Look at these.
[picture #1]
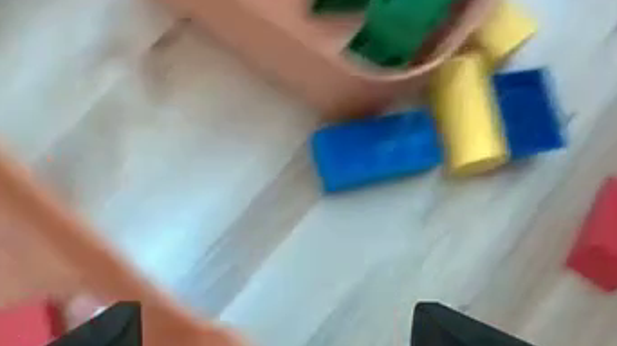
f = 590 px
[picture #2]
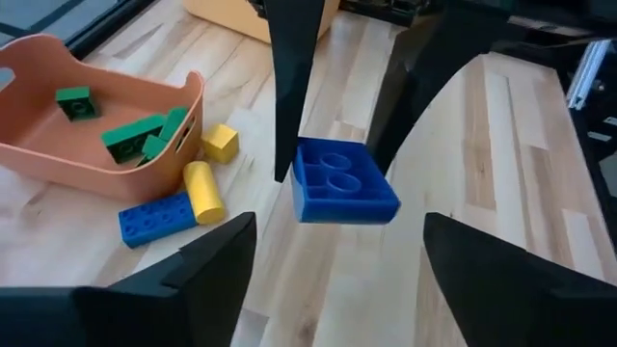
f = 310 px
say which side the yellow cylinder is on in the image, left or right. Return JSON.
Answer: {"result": "left"}
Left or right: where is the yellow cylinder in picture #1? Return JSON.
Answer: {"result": "right"}
